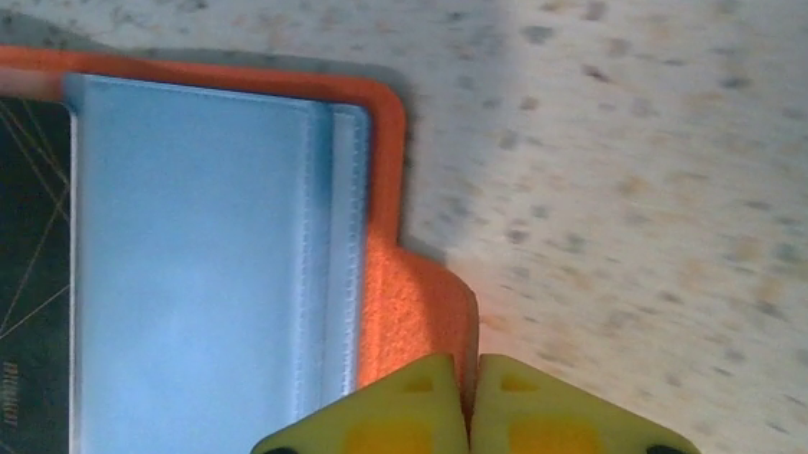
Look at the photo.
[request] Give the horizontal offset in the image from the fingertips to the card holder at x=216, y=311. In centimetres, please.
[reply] 5.0 centimetres left.
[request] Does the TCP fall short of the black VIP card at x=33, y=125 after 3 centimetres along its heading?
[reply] yes
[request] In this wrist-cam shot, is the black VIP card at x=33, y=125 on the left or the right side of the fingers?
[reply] Left, no doubt.
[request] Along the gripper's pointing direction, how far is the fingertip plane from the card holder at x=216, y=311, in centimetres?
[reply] Close to 1.9 centimetres.
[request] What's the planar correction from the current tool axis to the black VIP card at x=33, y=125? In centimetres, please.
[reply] Move 9.1 centimetres left and 3.1 centimetres up.
